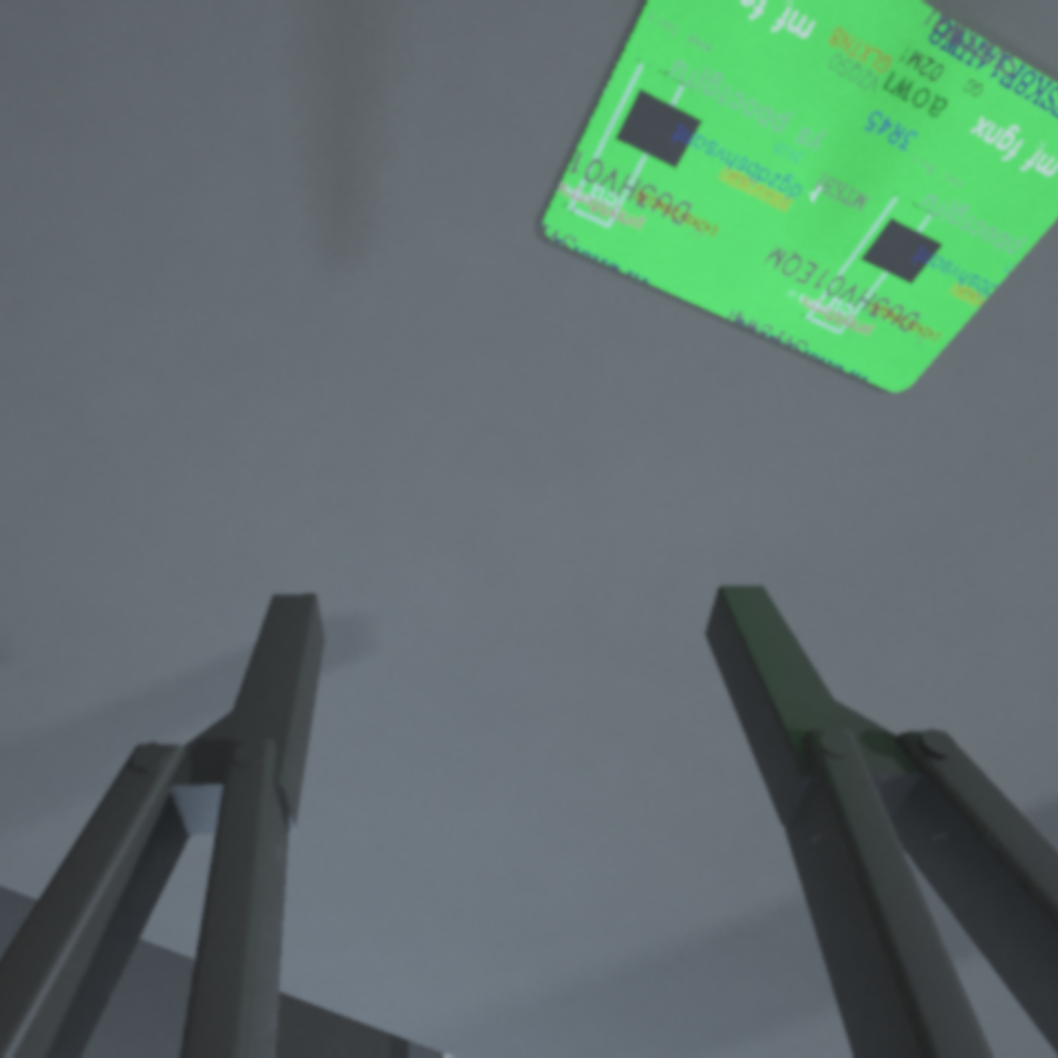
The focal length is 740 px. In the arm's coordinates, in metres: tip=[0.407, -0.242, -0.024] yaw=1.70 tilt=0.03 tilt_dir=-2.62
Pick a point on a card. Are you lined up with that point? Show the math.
Card: at (825, 170)
Where the gripper would land: (503, 507)
Offset right in the image ≈ 0.054 m
Offset up in the image ≈ 0.073 m
Image right, in the arm's axes = (cos(yaw), sin(yaw)) = (cos(1.70), sin(1.70)) = (-0.129, 0.992)
Image up, in the arm's axes = (-sin(yaw), cos(yaw)) = (-0.992, -0.129)
Move = offset right · image right + offset up · image up = 0.054 · (-0.129, 0.992) + 0.073 · (-0.992, -0.129) = (-0.079, 0.044) m
Goal = tip + move = (0.407, -0.242) + (-0.079, 0.044) = (0.328, -0.198) m
Distance to move = √((-0.079)² + 0.044²) = 0.090 m
Lined up (within 0.02 m)? 0.090 ≥ 0.02, so no
